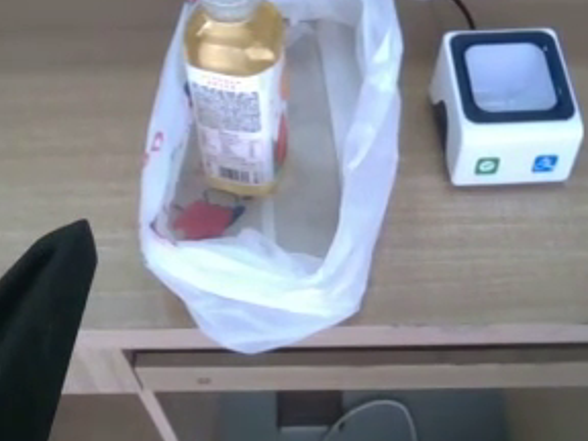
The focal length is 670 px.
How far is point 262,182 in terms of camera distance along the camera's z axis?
0.490m

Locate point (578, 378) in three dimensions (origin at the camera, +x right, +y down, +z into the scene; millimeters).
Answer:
(231, 130, 540)

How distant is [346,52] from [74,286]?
1.584 feet

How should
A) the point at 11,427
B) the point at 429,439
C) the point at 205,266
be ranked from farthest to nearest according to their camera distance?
1. the point at 429,439
2. the point at 205,266
3. the point at 11,427

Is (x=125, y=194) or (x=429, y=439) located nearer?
(x=125, y=194)

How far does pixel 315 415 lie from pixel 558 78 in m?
0.753

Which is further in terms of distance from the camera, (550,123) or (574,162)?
(574,162)

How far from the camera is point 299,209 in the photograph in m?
0.497

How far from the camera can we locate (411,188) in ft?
1.692

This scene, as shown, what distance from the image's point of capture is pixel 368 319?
1.450 feet

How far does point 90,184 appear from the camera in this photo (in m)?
0.517

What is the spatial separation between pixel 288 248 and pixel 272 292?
0.343ft

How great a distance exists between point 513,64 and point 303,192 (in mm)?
183

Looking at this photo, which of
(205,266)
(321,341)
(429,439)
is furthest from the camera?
(429,439)

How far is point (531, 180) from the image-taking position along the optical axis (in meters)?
0.508

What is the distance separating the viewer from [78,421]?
984 mm

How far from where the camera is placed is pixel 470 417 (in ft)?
3.588

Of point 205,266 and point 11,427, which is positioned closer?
point 11,427

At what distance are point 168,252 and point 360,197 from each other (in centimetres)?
12.7

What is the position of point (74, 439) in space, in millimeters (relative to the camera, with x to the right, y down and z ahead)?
(-326, 326, 968)

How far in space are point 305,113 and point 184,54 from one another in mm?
155

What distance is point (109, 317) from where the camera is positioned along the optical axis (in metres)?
0.449

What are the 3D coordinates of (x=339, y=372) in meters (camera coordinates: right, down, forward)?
(0.036, 0.122, 0.530)
